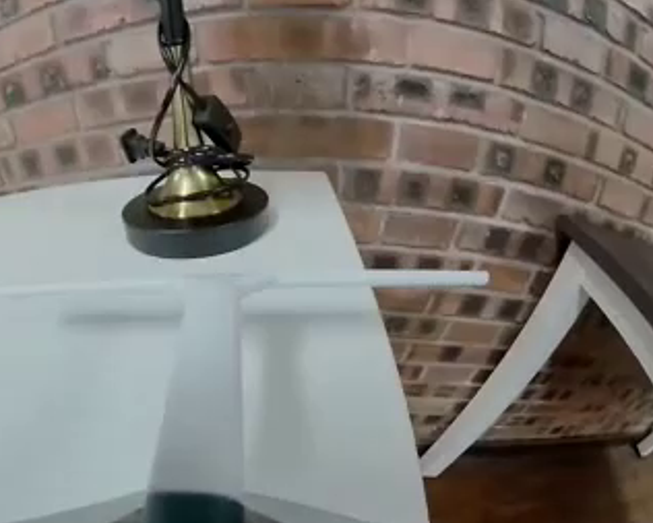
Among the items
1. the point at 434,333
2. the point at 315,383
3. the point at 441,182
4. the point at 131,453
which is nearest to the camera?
the point at 131,453

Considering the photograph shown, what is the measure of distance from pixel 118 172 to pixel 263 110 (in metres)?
0.225

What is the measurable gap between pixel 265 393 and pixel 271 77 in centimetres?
36.7

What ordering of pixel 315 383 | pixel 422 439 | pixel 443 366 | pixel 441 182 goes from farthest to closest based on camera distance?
pixel 422 439
pixel 443 366
pixel 441 182
pixel 315 383

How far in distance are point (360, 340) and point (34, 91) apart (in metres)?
0.523

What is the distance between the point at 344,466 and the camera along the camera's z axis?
119 mm

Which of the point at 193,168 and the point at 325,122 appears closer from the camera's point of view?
the point at 193,168

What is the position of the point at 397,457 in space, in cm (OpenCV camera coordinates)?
(3.6, 8.1, 12.5)

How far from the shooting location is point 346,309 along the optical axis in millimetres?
201

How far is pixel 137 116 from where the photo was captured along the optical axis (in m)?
0.357

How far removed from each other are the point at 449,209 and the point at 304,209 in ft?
0.863

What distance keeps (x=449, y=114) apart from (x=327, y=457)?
1.409 feet

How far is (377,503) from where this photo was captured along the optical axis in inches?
4.25

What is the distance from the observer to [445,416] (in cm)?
78.6

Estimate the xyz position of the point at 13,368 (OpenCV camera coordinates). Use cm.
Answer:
(-18.3, 5.9, 11.5)

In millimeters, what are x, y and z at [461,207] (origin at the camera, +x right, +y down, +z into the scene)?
(199, -80, 488)

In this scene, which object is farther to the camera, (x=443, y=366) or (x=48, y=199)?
(x=443, y=366)

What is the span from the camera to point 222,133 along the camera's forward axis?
23.0 cm

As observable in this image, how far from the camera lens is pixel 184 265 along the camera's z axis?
0.715 ft

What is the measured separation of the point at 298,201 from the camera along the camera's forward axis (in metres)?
0.335

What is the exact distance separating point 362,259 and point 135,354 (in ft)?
1.332

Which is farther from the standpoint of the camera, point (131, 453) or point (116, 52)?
point (116, 52)

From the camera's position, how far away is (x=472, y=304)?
59.2cm
